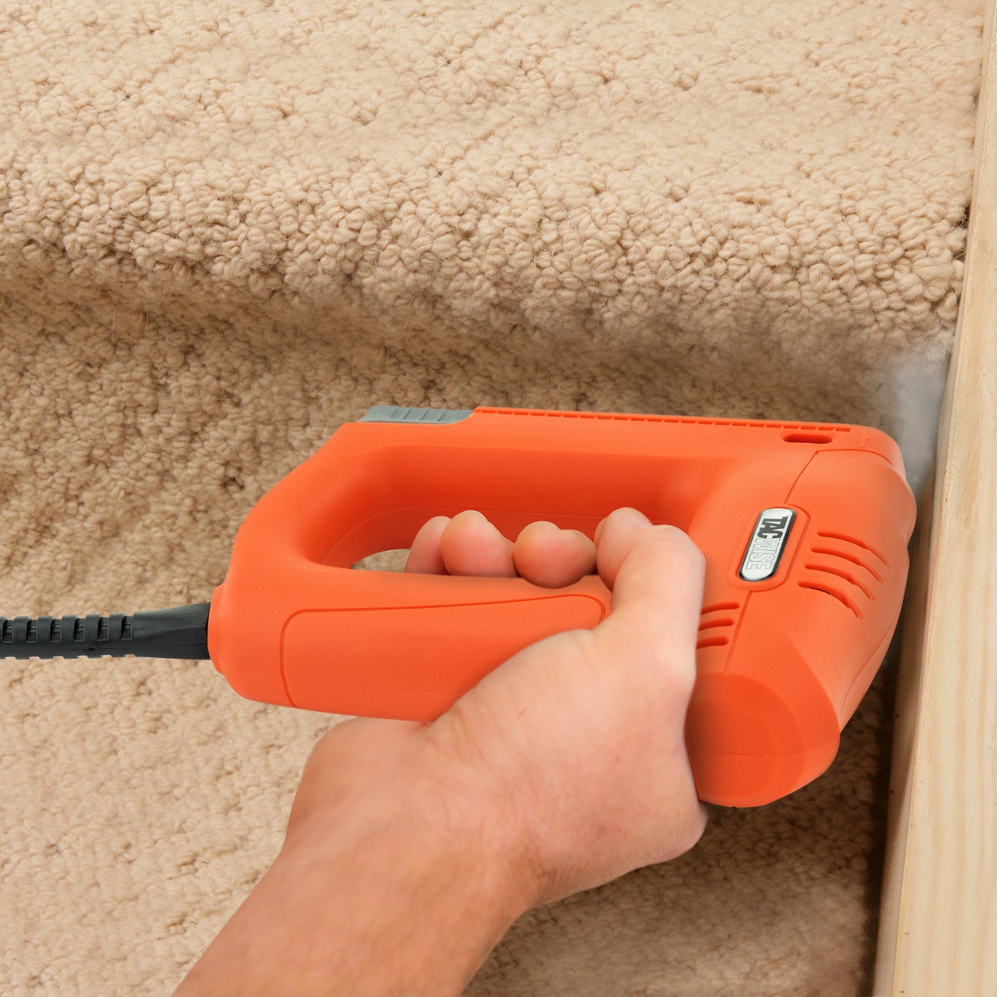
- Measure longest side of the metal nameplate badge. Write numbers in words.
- Two centimetres.
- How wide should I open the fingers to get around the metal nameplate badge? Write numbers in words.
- One centimetre.
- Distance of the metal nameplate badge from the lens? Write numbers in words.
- Forty centimetres.
